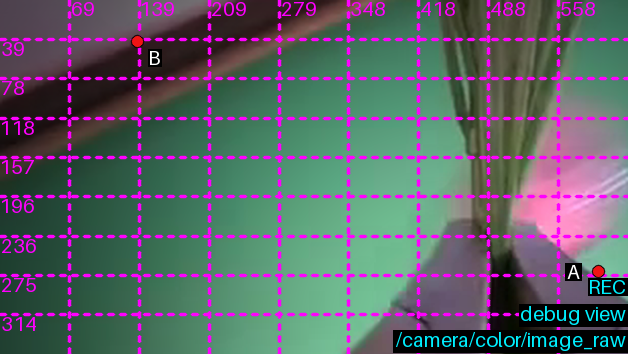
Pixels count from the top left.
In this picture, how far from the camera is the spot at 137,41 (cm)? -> About 32.3 cm.
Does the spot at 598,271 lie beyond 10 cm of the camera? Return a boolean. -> True
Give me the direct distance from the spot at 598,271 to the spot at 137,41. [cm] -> About 24.0 cm.
